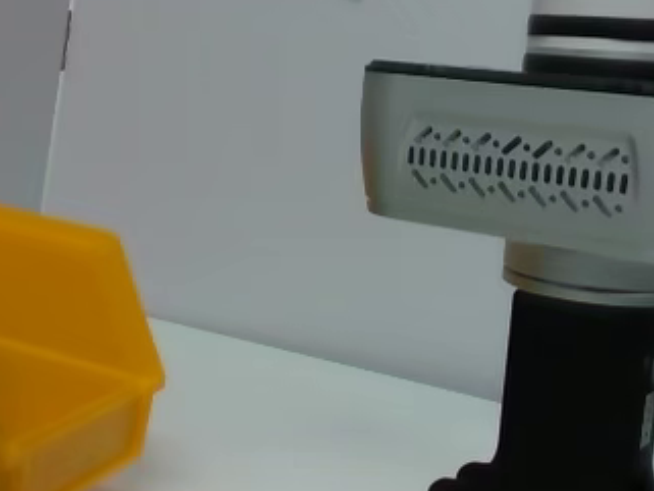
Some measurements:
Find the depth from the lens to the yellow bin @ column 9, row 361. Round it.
around 55 centimeters
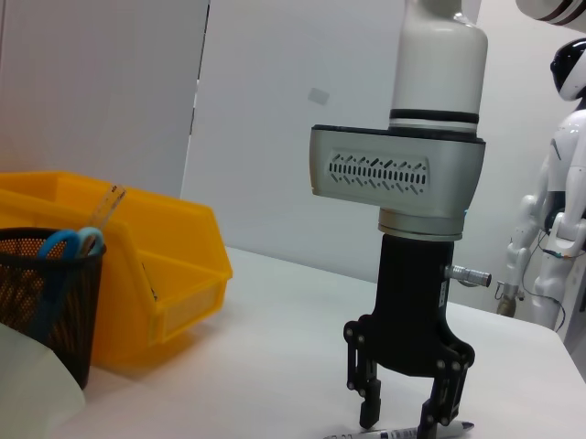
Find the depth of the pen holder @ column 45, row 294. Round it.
around 37 centimeters
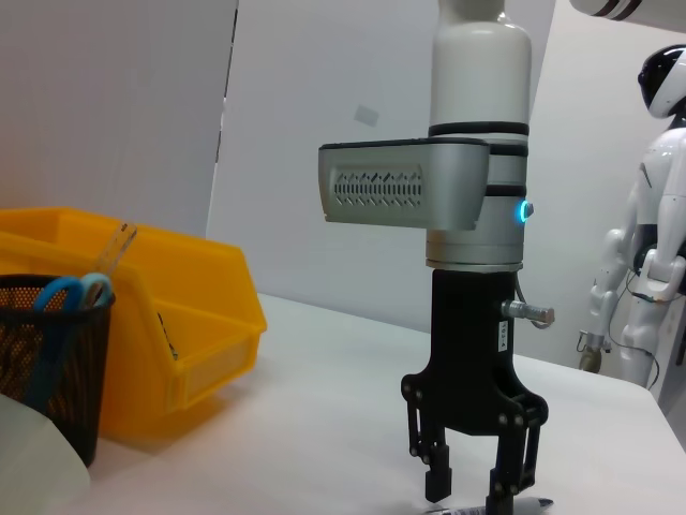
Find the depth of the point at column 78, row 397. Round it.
around 38 centimeters
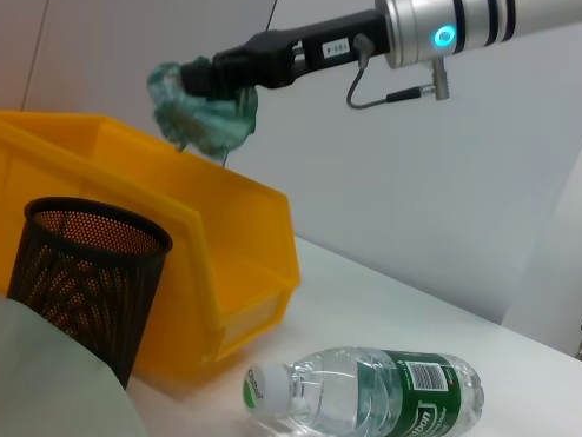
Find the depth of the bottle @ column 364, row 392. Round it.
around 45 centimeters
